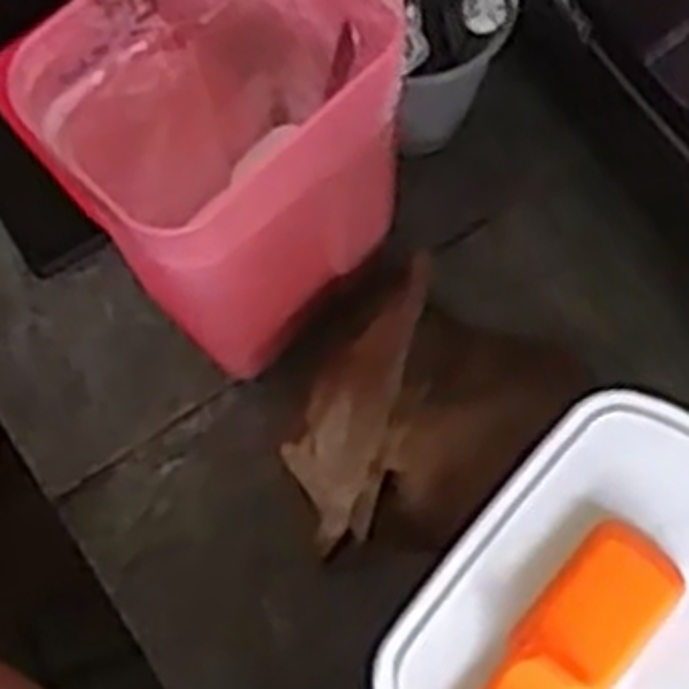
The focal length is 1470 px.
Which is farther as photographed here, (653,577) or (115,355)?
(115,355)

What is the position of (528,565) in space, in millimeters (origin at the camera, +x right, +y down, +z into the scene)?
(51, 61, 411)

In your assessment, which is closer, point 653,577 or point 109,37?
point 653,577

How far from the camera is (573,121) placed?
0.702m

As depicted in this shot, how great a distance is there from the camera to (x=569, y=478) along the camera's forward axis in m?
0.417

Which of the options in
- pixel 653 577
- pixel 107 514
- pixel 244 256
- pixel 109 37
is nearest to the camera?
pixel 653 577

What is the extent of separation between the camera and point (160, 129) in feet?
1.829

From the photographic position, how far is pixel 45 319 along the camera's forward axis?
68.1 centimetres

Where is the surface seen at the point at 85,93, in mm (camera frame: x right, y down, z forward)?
(-89, -87, 509)

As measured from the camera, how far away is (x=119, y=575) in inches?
26.03

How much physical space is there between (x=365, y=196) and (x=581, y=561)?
0.811 feet

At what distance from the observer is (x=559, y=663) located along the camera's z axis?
39.5cm

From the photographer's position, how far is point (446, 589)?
0.411 metres

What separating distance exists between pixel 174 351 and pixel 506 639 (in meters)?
0.308

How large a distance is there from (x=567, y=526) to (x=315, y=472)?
18.8 centimetres

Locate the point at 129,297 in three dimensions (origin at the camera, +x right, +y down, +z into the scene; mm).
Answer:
(-98, -22, 684)

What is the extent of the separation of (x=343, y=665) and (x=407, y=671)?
24.6 centimetres

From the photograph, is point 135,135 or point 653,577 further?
point 135,135

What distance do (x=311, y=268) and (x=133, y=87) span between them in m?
0.127

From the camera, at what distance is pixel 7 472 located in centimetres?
115.5

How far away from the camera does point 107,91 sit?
1.696 ft

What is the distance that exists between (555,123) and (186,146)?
20.6 cm

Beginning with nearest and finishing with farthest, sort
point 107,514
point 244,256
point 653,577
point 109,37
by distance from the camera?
1. point 653,577
2. point 109,37
3. point 244,256
4. point 107,514
